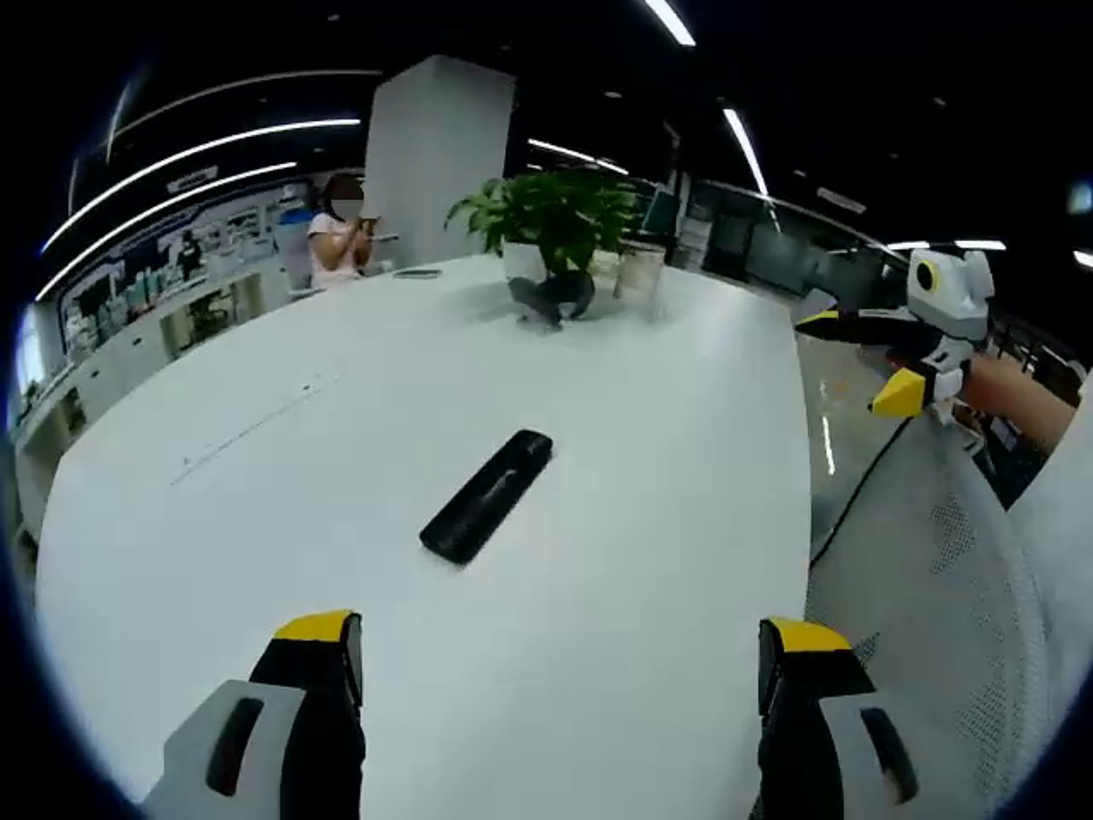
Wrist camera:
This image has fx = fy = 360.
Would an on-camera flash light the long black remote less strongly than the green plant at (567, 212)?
no
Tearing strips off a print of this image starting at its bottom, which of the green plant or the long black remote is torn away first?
the long black remote
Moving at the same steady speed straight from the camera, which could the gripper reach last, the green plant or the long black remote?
the green plant
